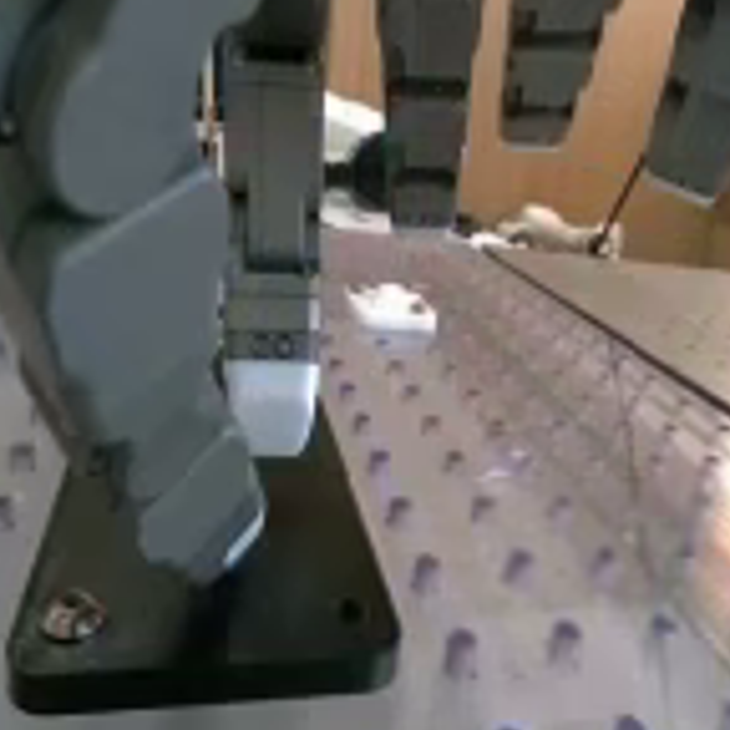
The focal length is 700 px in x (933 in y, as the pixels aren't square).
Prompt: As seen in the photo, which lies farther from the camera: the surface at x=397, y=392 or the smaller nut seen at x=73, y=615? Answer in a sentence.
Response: Of the surface at x=397, y=392 and the smaller nut seen at x=73, y=615, the camera is farther from the surface at x=397, y=392.

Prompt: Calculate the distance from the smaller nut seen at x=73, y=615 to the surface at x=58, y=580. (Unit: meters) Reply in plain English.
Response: Straight-line distance, the smaller nut seen at x=73, y=615 to the surface at x=58, y=580: 0.010 m.

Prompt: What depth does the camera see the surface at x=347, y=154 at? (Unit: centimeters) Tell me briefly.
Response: The depth of the surface at x=347, y=154 is 123.3 cm.

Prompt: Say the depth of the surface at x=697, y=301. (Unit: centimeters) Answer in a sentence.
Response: The surface at x=697, y=301 has a depth from the camera of 49.6 cm.

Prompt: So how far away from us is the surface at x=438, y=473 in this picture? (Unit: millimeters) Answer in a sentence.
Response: Looking through the camera, the surface at x=438, y=473 is about 207 mm away.

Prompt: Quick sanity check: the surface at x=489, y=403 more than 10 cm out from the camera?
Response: Yes

